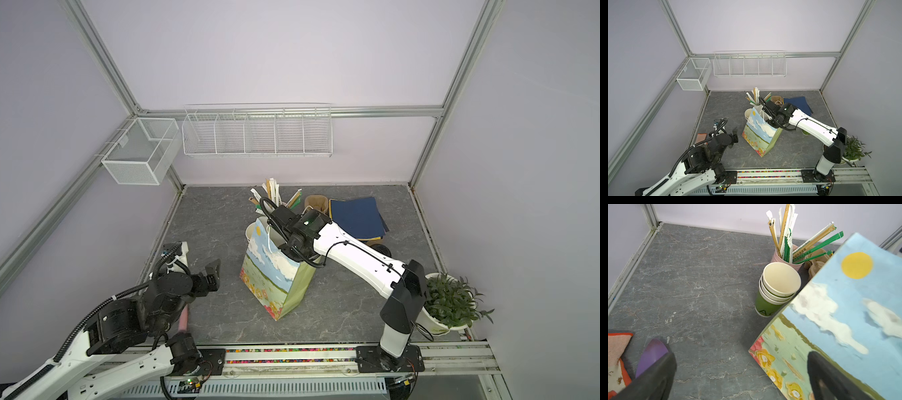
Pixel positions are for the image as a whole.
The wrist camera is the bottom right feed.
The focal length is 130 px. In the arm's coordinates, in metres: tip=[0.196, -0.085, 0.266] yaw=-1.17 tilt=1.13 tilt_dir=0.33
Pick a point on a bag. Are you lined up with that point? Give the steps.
Bag: pixel (854, 321)
Going straight down, the gripper lands at: (720, 385)
Gap right in the image: about 0.148 m
Gap up in the image: about 0.048 m
Image right, in the arm's axes = (cos(yaw), sin(yaw)) = (cos(-1.17), sin(-1.17)) = (0.390, -0.921)
Image up, in the arm's axes = (-sin(yaw), cos(yaw)) = (0.921, 0.390)
Move = gap right * image right + gap up * image up = 0.148 * (0.390, -0.921) + 0.048 * (0.921, 0.390) = (0.102, -0.118) m
New position = tip + move = (0.196, -0.085) + (0.102, -0.118) = (0.298, -0.203) m
Distance to move = sqrt(0.102^2 + (-0.118)^2) = 0.156 m
Lined up (within 0.02 m)? 0.156 >= 0.02, so no
